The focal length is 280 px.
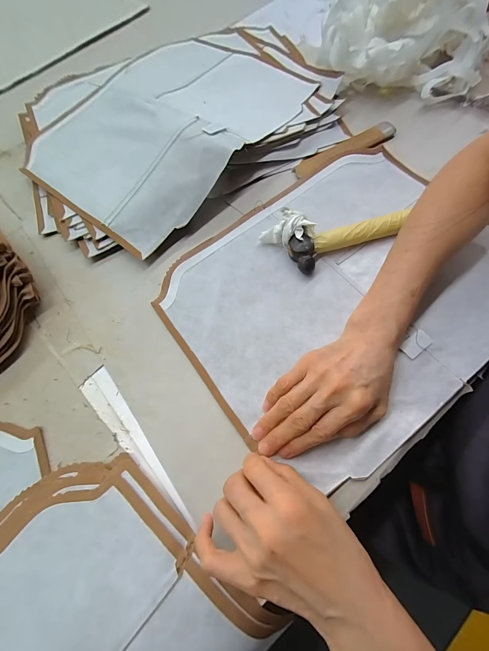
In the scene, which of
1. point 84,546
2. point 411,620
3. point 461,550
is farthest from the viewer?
point 461,550

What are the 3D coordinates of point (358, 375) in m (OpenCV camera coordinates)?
(0.101, 0.043, 0.236)

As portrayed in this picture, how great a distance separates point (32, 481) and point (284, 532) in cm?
25.4

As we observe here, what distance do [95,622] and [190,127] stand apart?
537mm

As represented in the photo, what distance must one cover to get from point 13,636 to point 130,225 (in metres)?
0.410

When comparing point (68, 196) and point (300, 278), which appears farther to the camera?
point (68, 196)

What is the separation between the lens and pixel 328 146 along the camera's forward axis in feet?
1.387

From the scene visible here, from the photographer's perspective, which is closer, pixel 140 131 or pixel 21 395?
pixel 21 395

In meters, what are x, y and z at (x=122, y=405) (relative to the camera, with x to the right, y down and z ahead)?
(-0.129, 0.086, 0.299)

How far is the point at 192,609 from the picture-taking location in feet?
0.697

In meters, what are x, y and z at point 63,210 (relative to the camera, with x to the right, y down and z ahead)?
(-0.248, -0.158, 0.398)

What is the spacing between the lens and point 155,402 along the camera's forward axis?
0.298 meters

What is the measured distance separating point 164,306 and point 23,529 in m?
0.245

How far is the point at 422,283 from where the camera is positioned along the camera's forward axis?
26.5 cm

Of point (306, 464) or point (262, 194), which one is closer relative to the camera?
point (306, 464)

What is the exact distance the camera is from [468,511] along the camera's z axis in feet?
0.793

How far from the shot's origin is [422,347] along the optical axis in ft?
0.934

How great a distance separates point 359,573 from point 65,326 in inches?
14.79

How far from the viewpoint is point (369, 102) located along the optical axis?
0.461m

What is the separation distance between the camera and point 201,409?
0.290 metres

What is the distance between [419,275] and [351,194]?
0.595 feet

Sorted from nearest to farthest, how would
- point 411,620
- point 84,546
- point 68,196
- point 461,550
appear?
point 411,620
point 84,546
point 461,550
point 68,196

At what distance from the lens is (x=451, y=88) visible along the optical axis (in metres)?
0.430
